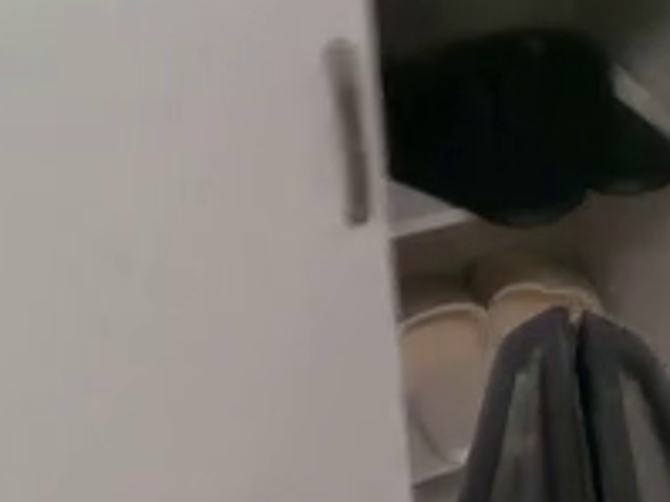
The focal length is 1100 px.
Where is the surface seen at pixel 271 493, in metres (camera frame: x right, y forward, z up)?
(-0.036, 0.623, -0.137)

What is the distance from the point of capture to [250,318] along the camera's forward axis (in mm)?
552

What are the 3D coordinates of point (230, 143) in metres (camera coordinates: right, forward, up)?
(-0.044, 0.500, 0.045)

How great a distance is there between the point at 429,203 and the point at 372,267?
10.6cm

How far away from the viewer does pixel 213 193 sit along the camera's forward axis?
51.1cm

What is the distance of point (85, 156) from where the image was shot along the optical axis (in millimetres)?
483

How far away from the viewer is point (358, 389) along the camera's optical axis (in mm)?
600

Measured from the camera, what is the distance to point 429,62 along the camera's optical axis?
729 millimetres

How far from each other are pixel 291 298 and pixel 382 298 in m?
0.048

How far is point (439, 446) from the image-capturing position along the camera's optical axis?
2.527 ft

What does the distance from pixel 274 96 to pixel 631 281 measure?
1.454 feet

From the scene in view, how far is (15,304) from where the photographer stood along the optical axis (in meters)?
0.508

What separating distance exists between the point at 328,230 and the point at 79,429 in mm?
156

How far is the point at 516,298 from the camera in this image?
2.813ft

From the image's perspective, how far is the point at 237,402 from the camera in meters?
0.579

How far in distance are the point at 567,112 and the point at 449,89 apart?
0.074 metres

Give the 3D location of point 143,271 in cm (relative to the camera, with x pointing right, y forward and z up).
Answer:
(-8.5, 51.9, -1.1)
